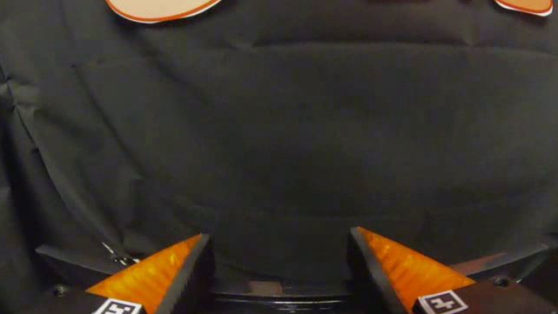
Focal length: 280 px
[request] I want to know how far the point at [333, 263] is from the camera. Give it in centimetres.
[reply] Around 72.6 centimetres
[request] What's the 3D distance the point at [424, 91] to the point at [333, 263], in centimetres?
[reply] Around 57.5 centimetres
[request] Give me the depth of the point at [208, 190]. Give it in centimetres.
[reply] Around 60.4 centimetres
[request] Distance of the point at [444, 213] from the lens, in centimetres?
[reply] Around 55.7 centimetres
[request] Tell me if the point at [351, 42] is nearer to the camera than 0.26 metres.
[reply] No
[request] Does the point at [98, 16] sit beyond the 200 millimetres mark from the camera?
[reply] Yes
